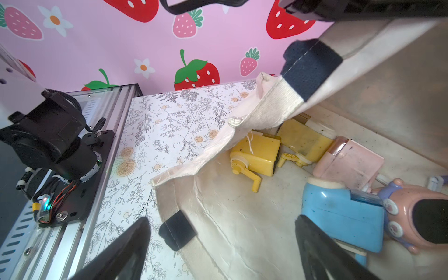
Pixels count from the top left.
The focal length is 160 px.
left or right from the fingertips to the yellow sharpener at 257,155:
right
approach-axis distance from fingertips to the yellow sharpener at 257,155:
174 millimeters
